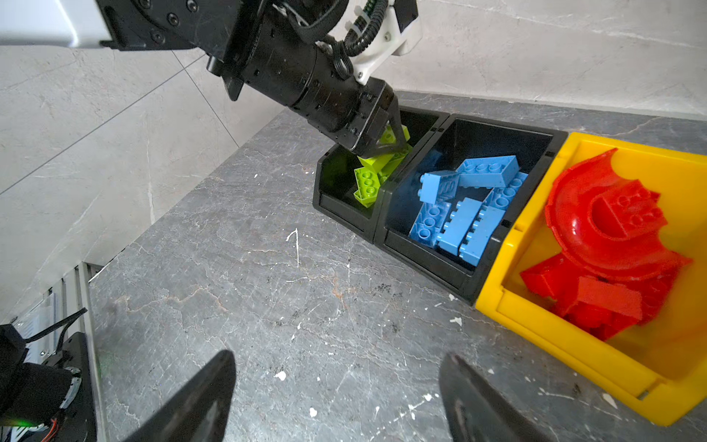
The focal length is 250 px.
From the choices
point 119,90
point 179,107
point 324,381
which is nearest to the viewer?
point 324,381

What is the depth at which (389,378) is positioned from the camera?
0.795ft

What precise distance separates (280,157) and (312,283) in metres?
0.32

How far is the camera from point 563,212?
207 mm

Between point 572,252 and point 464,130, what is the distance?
0.561 ft

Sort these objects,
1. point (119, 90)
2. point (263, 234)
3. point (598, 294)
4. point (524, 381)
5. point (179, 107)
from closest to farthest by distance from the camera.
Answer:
point (598, 294) → point (524, 381) → point (263, 234) → point (119, 90) → point (179, 107)

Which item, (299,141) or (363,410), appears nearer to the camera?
(363,410)

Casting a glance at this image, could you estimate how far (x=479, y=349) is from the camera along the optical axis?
231 millimetres

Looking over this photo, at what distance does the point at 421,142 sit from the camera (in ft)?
0.99

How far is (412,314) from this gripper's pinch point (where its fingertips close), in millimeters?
198

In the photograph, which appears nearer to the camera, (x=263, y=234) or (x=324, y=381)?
(x=324, y=381)

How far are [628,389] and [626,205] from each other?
4.91 inches

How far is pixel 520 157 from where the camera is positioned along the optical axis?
0.918 ft

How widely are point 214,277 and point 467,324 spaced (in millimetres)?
364

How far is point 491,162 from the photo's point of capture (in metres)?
0.31

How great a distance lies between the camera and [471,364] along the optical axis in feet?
0.74

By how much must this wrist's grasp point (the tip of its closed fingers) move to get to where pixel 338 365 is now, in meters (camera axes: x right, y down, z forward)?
(0.002, 0.095, 0.170)

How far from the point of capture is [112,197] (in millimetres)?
561

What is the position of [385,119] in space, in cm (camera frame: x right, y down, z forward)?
(4.8, -9.7, 25.2)

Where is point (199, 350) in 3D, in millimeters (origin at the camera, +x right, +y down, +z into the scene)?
(-185, 162, 331)

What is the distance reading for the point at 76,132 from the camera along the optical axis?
0.49 metres

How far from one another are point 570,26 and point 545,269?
33.3 centimetres

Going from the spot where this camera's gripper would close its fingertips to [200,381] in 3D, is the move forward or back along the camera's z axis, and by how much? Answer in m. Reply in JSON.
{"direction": "back", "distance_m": 0.020}

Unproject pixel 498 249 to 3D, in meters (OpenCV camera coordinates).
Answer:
(0.134, 0.023, 0.206)

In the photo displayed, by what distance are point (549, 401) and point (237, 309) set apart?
34.6 centimetres

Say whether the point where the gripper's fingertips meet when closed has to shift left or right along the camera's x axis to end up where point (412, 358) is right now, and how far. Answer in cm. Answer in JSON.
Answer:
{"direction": "right", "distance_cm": 7.6}

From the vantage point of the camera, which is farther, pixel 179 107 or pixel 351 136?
pixel 179 107
